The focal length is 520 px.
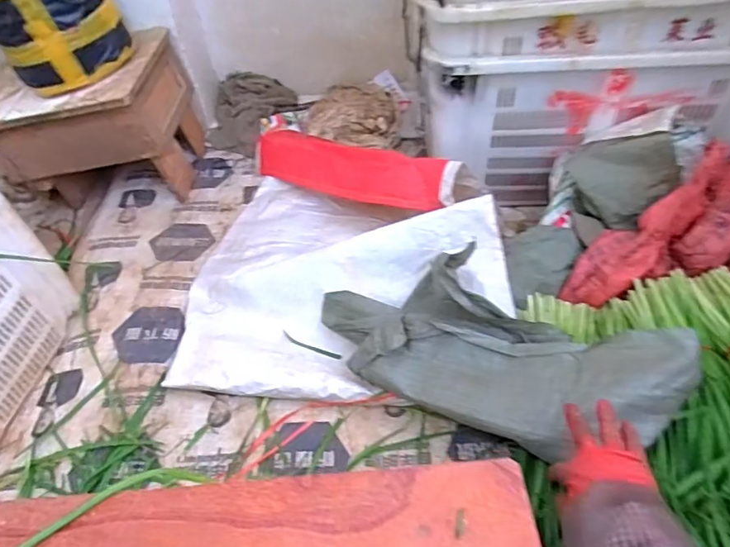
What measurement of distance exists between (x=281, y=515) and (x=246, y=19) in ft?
4.261

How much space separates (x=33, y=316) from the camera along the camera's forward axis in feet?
2.914

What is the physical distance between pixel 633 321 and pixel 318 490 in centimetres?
61.4

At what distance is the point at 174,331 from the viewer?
3.118ft

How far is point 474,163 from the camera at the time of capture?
1.056 meters

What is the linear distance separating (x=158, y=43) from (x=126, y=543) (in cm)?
102.9

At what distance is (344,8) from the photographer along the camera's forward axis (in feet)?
4.431

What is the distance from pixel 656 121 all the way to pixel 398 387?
0.632m

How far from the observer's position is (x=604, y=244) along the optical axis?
87.0cm

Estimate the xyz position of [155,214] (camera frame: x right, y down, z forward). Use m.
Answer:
(-0.470, -0.132, 1.172)

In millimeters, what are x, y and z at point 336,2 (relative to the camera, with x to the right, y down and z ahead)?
(-74, -702, 1340)

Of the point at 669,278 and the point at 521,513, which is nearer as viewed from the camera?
the point at 521,513

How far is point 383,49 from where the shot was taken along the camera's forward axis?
1.418 meters

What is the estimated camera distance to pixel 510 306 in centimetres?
84.0

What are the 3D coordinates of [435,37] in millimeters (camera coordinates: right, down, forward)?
(120, -401, 877)

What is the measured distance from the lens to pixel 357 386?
0.828m

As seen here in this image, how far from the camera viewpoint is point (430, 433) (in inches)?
31.71

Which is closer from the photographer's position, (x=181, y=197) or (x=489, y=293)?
(x=489, y=293)

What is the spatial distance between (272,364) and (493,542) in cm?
52.4

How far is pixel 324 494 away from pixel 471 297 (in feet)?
1.294

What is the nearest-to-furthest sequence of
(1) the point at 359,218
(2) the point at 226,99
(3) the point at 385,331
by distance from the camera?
(3) the point at 385,331 → (1) the point at 359,218 → (2) the point at 226,99

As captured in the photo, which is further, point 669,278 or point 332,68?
point 332,68

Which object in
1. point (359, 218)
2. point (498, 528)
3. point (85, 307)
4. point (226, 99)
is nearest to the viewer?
point (498, 528)
